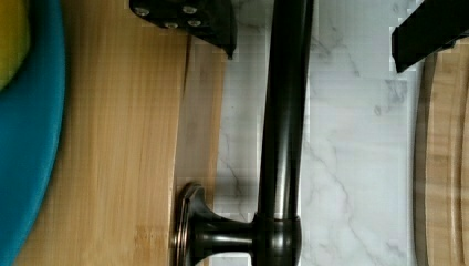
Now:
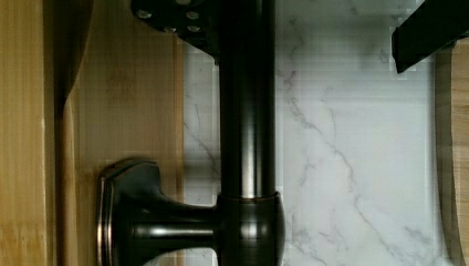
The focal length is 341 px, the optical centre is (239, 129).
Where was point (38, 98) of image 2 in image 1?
[171, 144]
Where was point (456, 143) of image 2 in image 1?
[428, 182]
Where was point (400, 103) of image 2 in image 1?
[388, 147]
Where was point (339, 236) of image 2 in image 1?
[334, 248]
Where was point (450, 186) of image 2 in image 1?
[422, 213]
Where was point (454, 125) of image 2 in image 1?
[427, 168]
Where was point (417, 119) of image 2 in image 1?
[399, 159]
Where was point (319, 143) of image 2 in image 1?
[323, 173]
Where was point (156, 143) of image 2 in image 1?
[205, 167]
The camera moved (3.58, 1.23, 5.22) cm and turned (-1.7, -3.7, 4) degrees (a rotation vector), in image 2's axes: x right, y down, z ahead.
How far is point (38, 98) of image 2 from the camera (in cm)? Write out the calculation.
Match in image 1: (171, 144)
Lens distortion: small
Corrected for the turn = (171, 144) rotated by (1.7, 3.7, -4) degrees = (195, 138)
Shift in x = 195 − 38 = 157 px
Pixels from centre = 195 − 239 = -44 px
Depth = (focal length × move right − pixels from centre × move ahead) ÷ shift = (341 × 3.58 − (-44) × 5.22) ÷ 157 = (1220.78 − (-229.68)) ÷ 157 = 1450.46 ÷ 157 = 9.2 cm
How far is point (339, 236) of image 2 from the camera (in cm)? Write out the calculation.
Match in image 1: (334, 248)
Lens distortion: small
Corrected for the turn = (334, 248) rotated by (1.7, 3.7, -4) degrees = (365, 231)
Shift in x = 365 − 339 = 26 px
Pixels from centre = 365 − 239 = 126 px
Depth = (focal length × move right − pixels from centre × move ahead) ÷ shift = (341 × 3.58 − 126 × 5.22) ÷ 26 = (1220.78 − 657.72) ÷ 26 = 563.06 ÷ 26 = 21.7 cm
